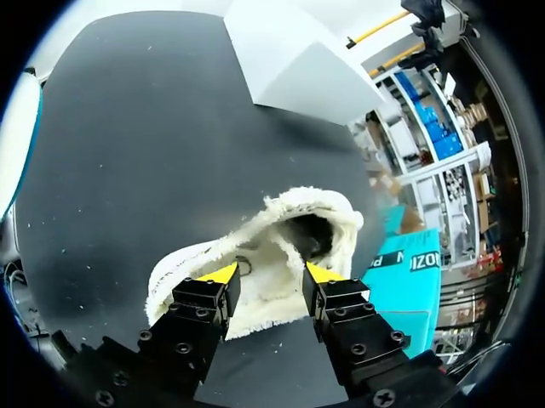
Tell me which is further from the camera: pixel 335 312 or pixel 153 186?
pixel 153 186

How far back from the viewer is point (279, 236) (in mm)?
121

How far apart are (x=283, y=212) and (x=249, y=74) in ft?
0.87

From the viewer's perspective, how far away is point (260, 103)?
0.26m

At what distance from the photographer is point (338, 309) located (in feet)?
0.23

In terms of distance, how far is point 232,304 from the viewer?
9.3cm

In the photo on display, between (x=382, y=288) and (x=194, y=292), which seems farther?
(x=382, y=288)

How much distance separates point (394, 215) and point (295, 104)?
1476 mm

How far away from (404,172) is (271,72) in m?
2.04

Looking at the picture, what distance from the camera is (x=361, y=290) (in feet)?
0.26

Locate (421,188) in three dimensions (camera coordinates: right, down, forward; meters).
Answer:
(1.641, -0.148, 1.477)

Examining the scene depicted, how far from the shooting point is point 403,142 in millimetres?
1483

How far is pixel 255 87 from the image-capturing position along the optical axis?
0.792 ft

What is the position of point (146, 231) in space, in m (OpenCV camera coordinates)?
(-0.113, 0.027, 0.131)

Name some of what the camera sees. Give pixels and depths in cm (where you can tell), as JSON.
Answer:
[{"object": "teal box", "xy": [409, 281], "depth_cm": 21.1}, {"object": "shoe", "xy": [281, 217]}]

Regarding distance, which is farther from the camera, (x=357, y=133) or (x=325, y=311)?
(x=357, y=133)

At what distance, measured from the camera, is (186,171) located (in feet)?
0.55

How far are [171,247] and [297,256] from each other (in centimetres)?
11.3
